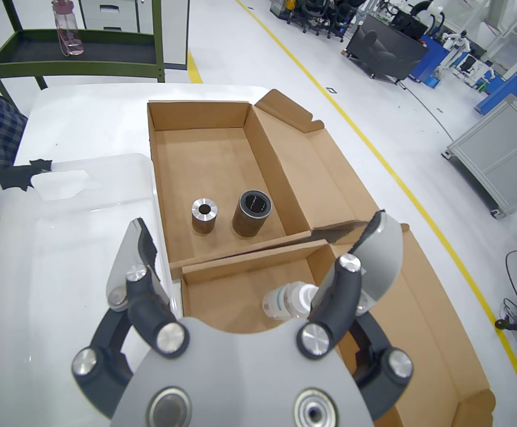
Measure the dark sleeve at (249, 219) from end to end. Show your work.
Real size ≈ 8.3 cm
Opposite edges: (244, 237), (260, 191)
Apparent size = √((260 − 244)² + (237 − 191)²) = 49 px
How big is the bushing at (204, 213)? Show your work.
Real size ≈ 5.9 cm
Opposite edges: (204, 198), (204, 234)
Apparent size = 234 − 198 = 36 px
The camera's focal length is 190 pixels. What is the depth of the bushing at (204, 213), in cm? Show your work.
Depth = focal length × real size / apparent size = 190 × 5.9 / 36 = 31.1 cm
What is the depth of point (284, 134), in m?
0.448
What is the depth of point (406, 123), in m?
2.378
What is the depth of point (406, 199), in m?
1.515
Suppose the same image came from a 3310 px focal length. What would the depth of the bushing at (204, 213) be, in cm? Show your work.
Depth = focal length × real size / apparent size = 3310 × 5.9 / 36 = 542.5 cm
